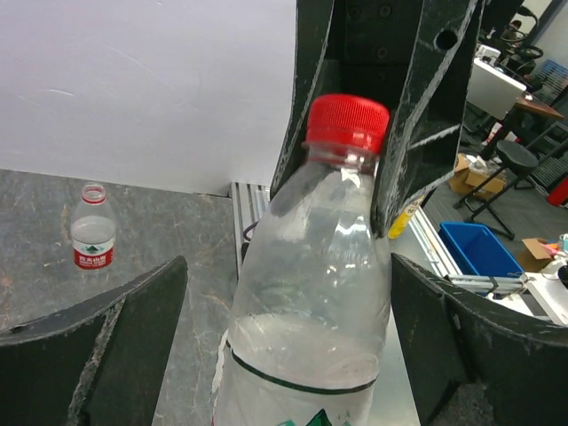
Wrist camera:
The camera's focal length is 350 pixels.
Which has less clearance from the photo's top edge, the bottle at (311, 311) or the cap at (351, 120)?
Answer:
the cap
In image coordinates where y increases downward, which object has the bigger y value: the bottle at (311, 311) or the cap at (351, 120)?
Answer:
the bottle
